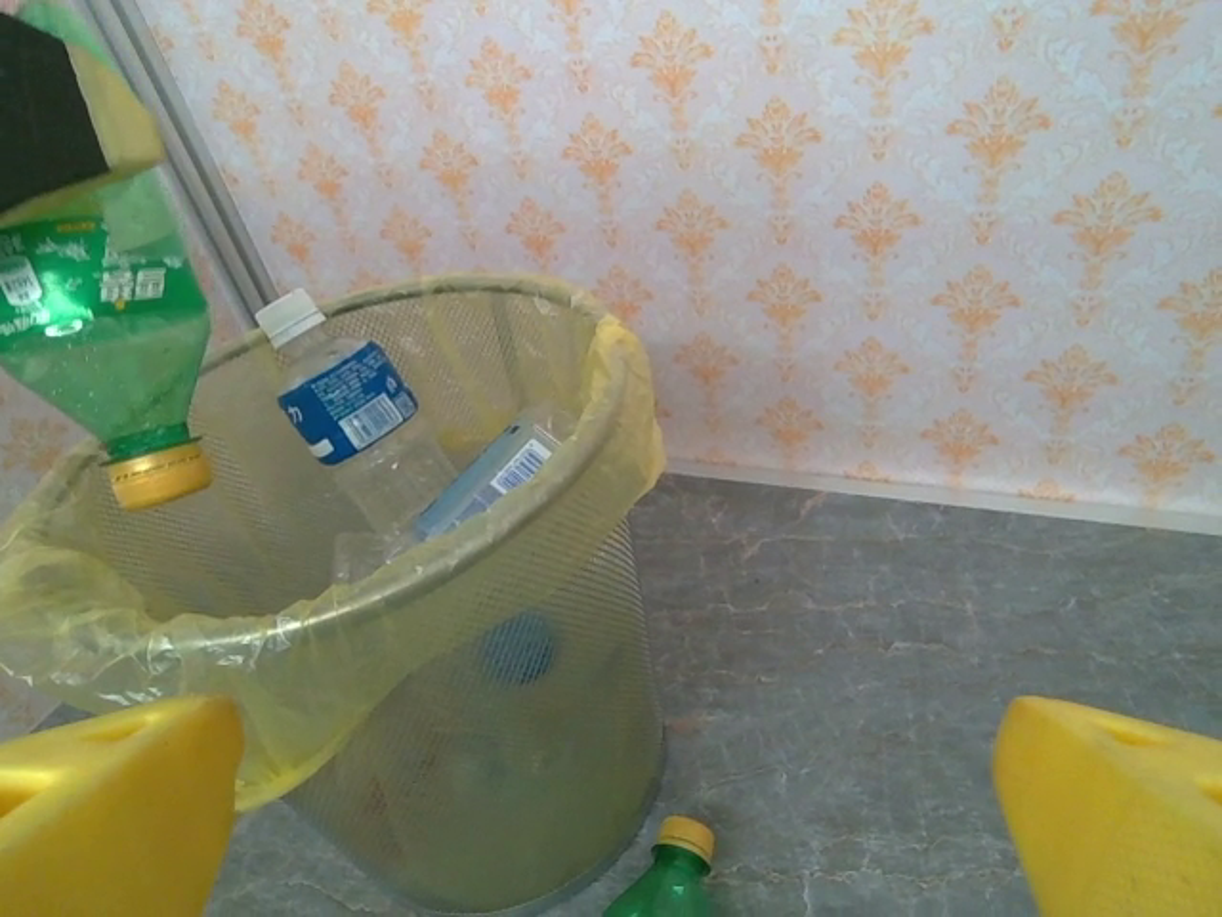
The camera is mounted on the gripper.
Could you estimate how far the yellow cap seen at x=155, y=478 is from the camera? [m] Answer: 0.252 m
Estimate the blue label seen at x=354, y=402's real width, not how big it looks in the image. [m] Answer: 0.060 m
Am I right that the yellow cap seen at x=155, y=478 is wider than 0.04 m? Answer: No
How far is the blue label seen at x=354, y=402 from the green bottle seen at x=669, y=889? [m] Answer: 0.295 m
